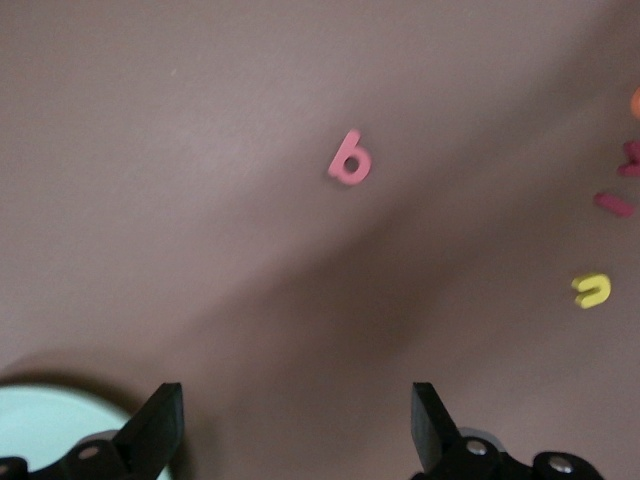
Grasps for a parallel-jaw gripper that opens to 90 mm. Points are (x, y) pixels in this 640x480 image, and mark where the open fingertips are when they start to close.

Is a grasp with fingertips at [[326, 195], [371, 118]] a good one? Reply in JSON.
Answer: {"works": true}

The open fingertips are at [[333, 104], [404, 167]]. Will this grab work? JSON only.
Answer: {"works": false, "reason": "slips"}

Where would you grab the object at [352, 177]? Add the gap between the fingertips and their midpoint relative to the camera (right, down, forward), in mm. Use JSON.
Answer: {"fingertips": [[323, 142], [381, 177]], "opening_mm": 46, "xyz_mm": [20, -57, 264]}

